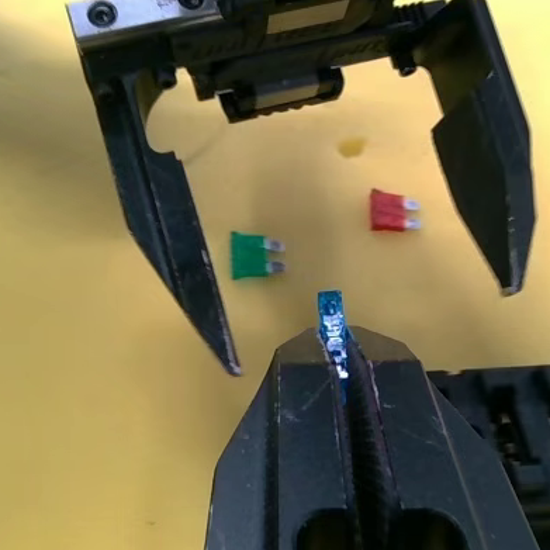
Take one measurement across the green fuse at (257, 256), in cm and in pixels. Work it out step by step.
Actual size ≈ 1.5 cm
Edges: (257, 235), (257, 276)
Size in the image = 276 − 235 = 41 px
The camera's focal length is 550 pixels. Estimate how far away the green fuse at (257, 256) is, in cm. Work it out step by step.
Distance = focal length × actual size / size in the image = 550 × 1.5 / 41 = 20.1 cm
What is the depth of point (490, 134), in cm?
13.7
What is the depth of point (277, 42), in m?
0.14
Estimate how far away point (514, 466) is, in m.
0.13
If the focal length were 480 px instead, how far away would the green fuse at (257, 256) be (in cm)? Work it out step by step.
Distance = focal length × actual size / size in the image = 480 × 1.5 / 41 = 17.6 cm
